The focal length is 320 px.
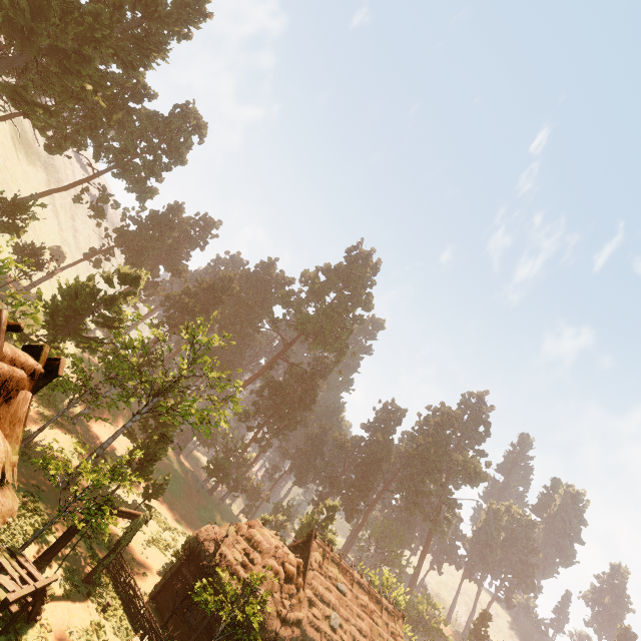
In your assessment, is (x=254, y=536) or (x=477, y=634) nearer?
(x=254, y=536)

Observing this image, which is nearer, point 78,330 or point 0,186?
point 78,330

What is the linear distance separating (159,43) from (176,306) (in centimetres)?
3266

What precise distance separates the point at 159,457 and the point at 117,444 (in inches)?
659

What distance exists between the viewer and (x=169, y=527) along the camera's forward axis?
1180 inches

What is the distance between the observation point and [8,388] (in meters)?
4.66

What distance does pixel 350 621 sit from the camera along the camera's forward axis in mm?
24094

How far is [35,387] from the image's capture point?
5.42 m

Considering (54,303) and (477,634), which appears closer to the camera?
(54,303)

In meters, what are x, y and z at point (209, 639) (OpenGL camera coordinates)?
(-5.69, -16.41, -16.48)

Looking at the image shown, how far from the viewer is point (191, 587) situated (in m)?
17.0

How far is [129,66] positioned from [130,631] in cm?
4408

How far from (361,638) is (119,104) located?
54.9m

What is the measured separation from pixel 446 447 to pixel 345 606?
51235 mm

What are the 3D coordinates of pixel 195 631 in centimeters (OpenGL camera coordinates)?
(-659, -1643, -1694)

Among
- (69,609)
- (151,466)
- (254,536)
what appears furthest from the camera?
(151,466)

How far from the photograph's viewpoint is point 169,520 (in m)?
31.5

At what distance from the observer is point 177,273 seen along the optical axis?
55469mm

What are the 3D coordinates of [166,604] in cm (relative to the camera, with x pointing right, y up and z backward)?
(-879, -1624, -1833)

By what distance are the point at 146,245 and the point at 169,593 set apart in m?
43.9

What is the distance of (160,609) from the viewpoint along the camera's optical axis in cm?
1825

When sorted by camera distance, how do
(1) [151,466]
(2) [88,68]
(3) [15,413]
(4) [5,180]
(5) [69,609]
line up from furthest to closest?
(4) [5,180] → (2) [88,68] → (1) [151,466] → (5) [69,609] → (3) [15,413]

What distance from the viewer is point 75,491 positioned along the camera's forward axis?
43.6ft
